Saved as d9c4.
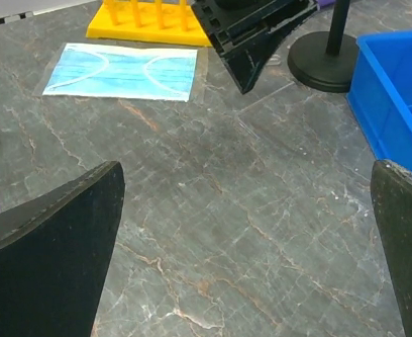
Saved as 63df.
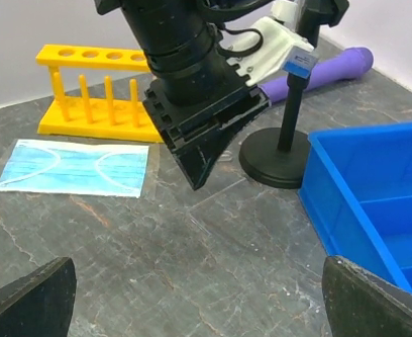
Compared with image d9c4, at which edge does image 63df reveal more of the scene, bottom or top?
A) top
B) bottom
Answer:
A
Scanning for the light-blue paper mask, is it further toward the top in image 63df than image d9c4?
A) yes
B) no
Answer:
B
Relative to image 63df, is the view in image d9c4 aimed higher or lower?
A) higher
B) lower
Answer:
B
